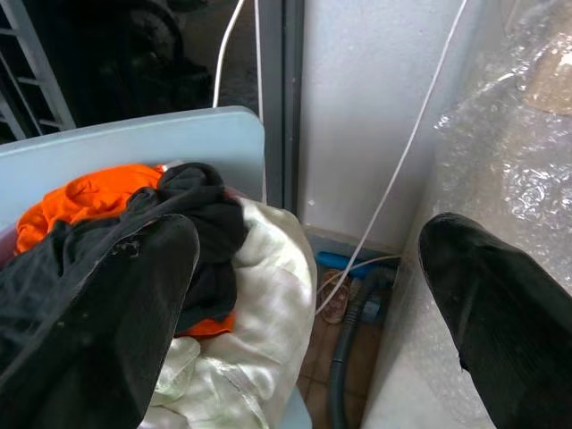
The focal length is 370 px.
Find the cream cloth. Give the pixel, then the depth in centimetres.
(255,304), 31.4 centimetres

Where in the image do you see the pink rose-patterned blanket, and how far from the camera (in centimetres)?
not found

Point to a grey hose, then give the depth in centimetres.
(344,358), 87.4 centimetres

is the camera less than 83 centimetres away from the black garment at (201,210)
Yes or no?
yes

